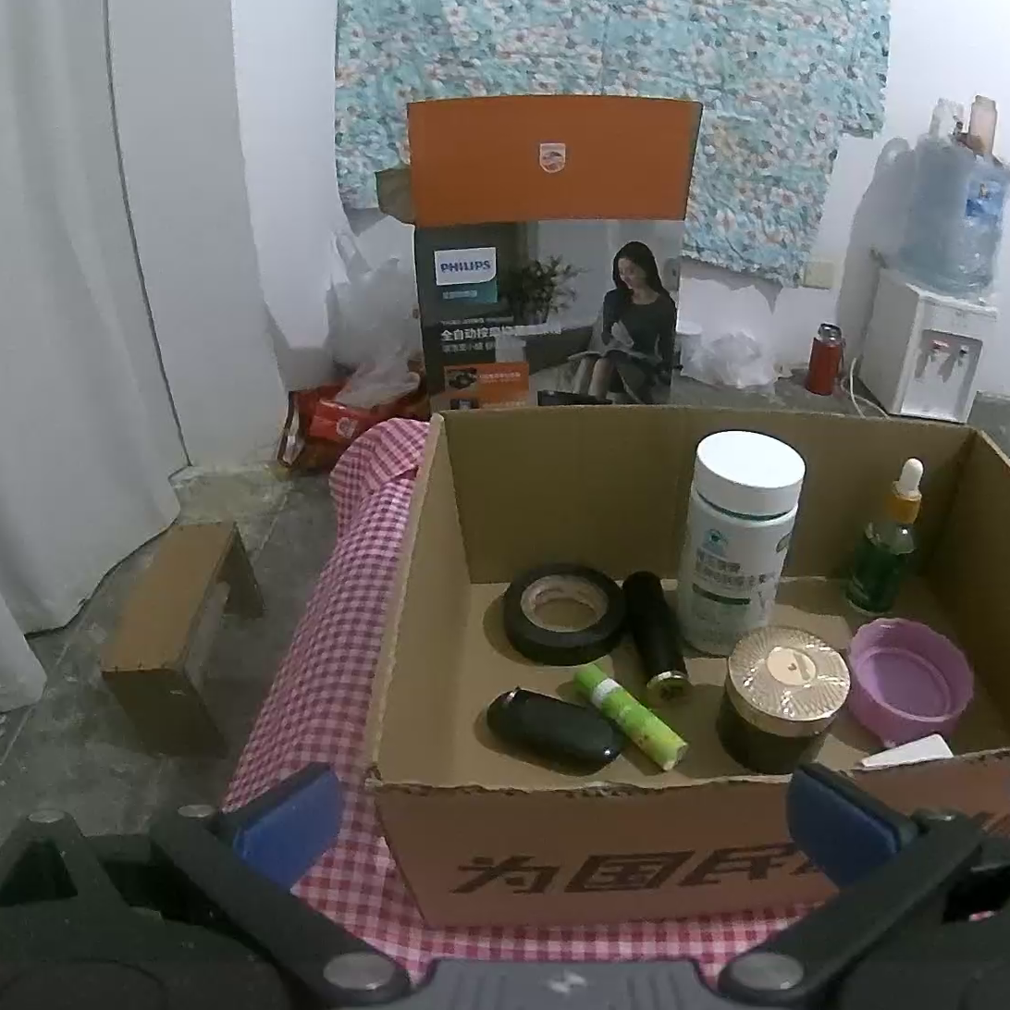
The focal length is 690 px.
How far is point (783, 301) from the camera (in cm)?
167.4
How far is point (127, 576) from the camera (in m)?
1.115
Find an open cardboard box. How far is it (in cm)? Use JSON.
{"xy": [652, 867], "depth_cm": 21.4}
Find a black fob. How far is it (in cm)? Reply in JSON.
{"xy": [555, 728], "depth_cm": 31.1}
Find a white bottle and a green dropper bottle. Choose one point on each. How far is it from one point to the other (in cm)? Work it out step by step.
White bottle: at (740, 541), depth ≈ 31.0 cm
Green dropper bottle: at (888, 541), depth ≈ 35.4 cm
Gap in the image plane ≈ 10.0 cm
Depth gap = 35.4 − 31.0 = 4.4 cm
Straight-line distance = √(gap in the image plane² + depth gap²) = √(10.0² + 4.4²) = 10.9 cm
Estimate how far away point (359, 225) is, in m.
1.536
